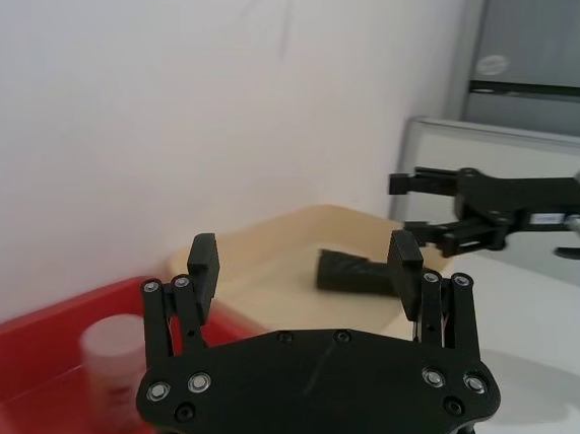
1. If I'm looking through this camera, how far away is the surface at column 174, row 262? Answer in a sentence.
The surface at column 174, row 262 sits 459 mm from the camera.
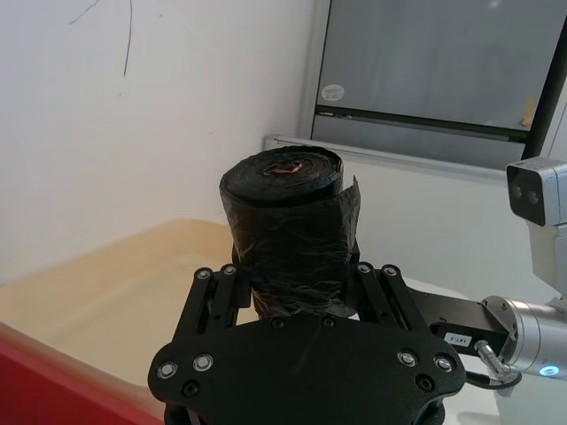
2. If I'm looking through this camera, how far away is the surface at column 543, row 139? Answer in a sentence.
The surface at column 543, row 139 sits 873 mm from the camera.
